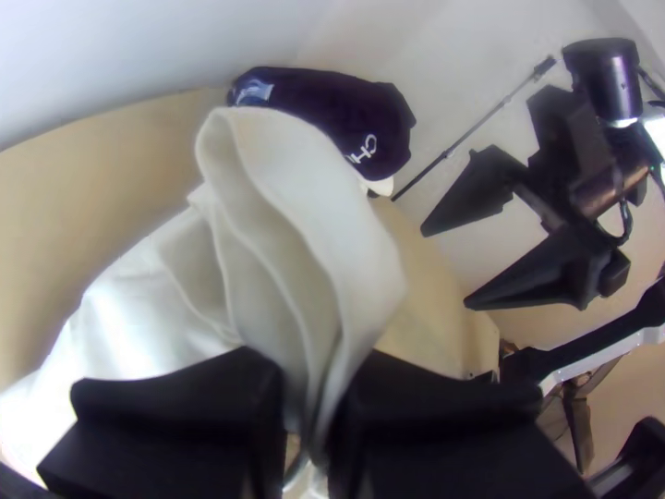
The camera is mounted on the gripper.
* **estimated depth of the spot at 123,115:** 32.2 centimetres
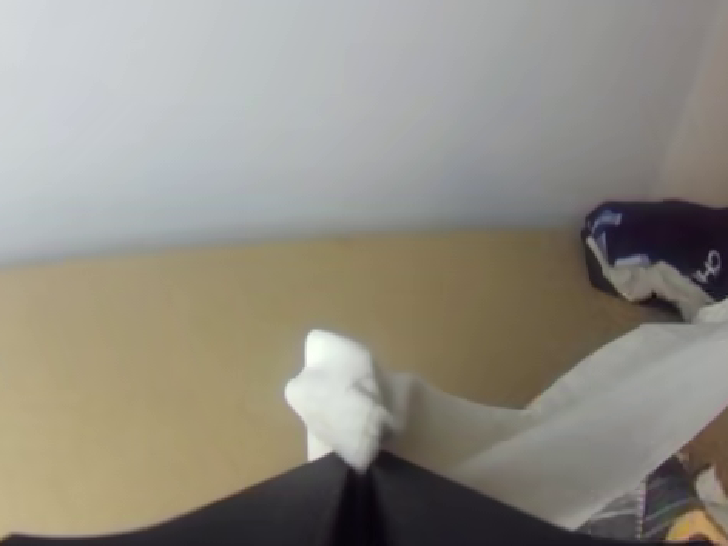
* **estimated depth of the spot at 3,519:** 26.7 centimetres
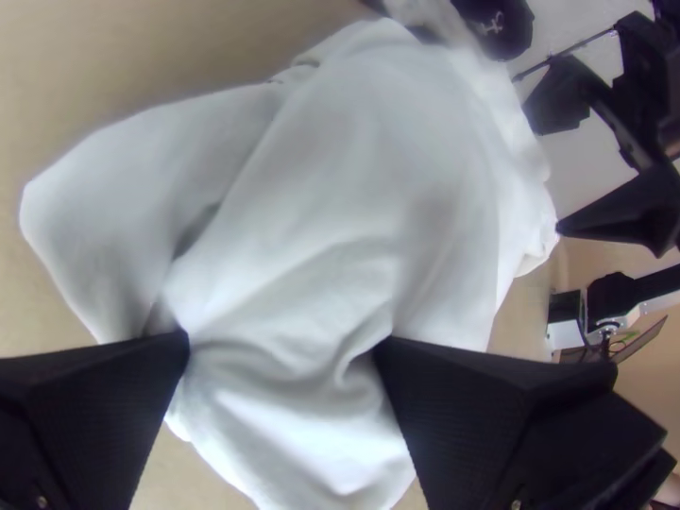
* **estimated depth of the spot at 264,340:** 9.2 centimetres
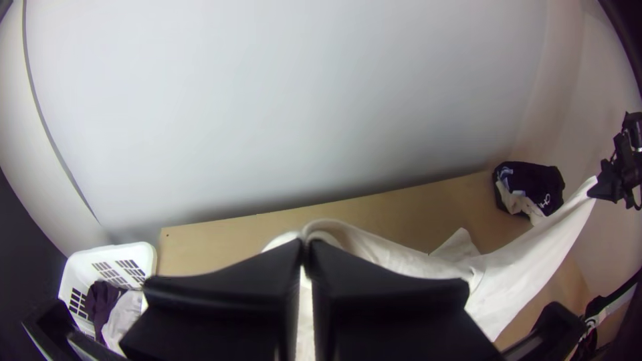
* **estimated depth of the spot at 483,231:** 47.1 centimetres
